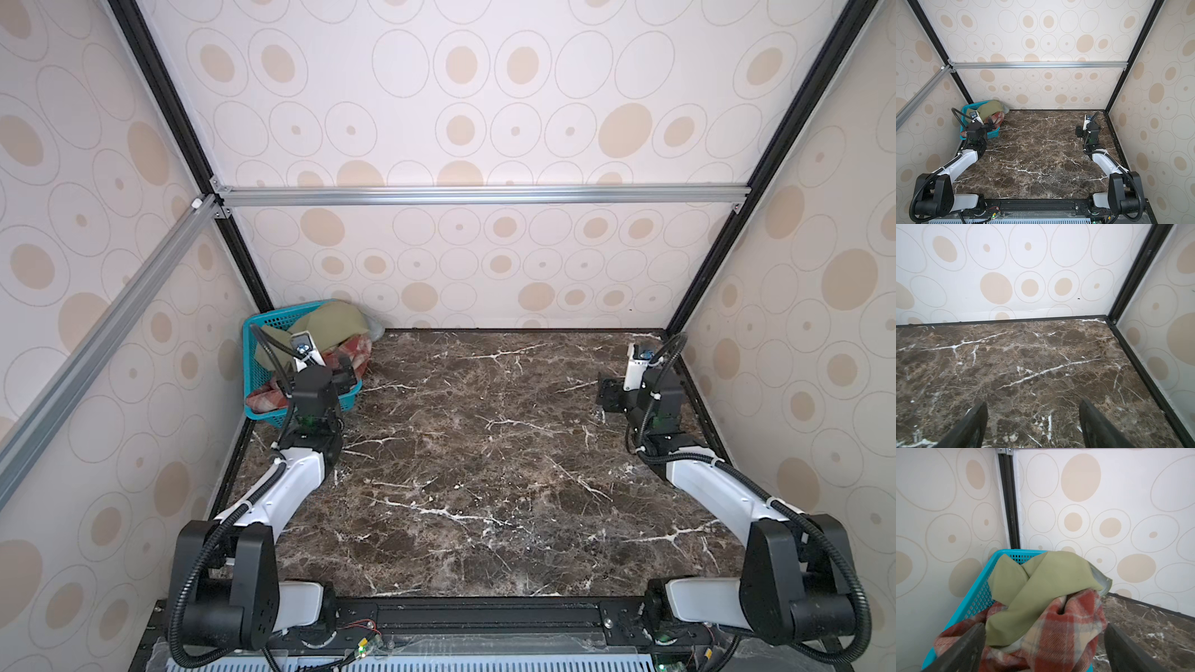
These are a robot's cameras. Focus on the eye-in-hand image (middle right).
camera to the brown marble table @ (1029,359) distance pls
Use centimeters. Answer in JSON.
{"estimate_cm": 34.4}
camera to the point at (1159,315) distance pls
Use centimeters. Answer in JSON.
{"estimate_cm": 35.9}
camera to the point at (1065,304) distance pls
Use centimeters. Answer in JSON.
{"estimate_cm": 47.0}
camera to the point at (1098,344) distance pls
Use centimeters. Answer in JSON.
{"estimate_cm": 39.0}
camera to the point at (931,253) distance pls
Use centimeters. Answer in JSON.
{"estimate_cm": 31.1}
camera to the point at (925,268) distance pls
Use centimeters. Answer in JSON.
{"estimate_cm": 33.1}
